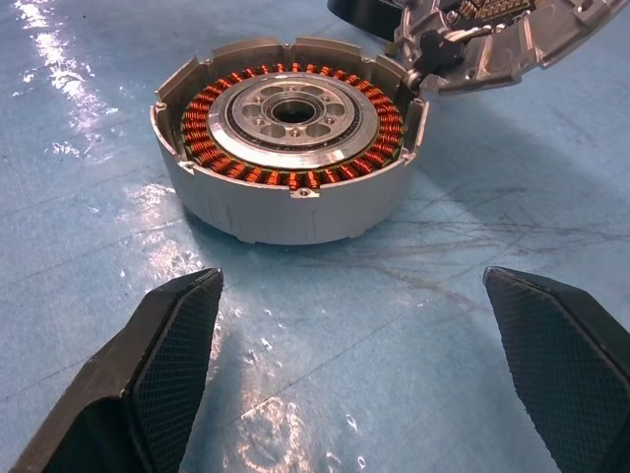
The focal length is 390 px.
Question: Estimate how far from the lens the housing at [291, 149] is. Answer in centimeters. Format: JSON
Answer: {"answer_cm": 12.5}

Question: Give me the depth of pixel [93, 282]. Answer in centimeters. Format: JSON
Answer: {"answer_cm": 12.2}

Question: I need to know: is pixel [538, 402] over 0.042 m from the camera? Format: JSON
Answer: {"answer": true}

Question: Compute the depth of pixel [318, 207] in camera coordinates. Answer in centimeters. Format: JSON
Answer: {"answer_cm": 11.0}

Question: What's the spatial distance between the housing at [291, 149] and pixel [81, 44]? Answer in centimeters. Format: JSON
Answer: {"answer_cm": 17.3}

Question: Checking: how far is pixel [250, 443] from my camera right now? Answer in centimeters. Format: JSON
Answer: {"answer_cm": 9.5}

